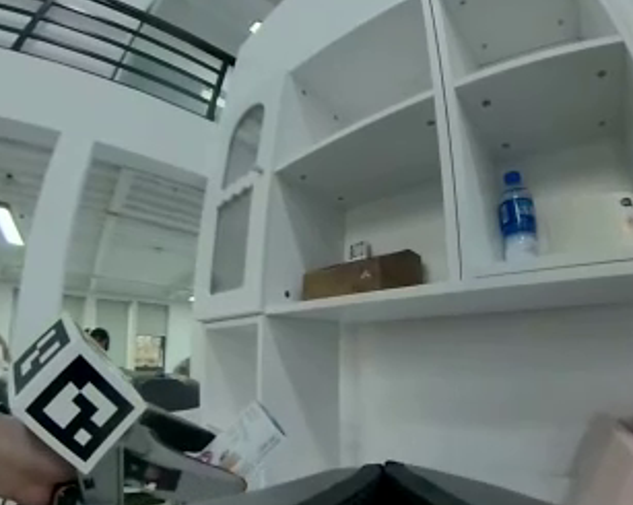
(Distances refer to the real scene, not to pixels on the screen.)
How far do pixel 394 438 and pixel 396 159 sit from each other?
2.112ft

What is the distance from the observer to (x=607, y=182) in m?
0.422

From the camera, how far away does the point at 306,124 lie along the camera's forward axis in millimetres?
843

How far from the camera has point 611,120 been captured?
1.292ft

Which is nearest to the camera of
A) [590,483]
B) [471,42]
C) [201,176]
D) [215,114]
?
[590,483]

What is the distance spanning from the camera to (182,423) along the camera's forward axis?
29.8cm

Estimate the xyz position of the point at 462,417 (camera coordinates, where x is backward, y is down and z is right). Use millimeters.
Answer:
(-535, 341, 295)

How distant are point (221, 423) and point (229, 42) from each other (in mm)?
3881

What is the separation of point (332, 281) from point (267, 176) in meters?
0.300

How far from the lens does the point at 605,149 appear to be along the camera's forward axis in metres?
0.433

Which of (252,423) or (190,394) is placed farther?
(190,394)

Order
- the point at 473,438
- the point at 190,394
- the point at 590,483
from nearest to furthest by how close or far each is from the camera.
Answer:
the point at 590,483
the point at 473,438
the point at 190,394

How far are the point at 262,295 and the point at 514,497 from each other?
1.972 feet

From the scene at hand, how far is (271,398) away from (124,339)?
4692mm

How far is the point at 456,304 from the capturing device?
1.474 feet

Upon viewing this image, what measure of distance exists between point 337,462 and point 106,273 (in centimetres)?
454.4

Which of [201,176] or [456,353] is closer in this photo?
[456,353]

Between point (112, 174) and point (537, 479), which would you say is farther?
point (112, 174)

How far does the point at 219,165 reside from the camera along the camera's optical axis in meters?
0.966

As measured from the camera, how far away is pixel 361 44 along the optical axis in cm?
71.7

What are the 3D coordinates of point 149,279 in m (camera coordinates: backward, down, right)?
(-4.453, 0.331, -2.449)

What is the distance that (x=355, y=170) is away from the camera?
0.702 m

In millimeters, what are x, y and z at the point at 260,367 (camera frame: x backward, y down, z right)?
(-594, 224, -116)
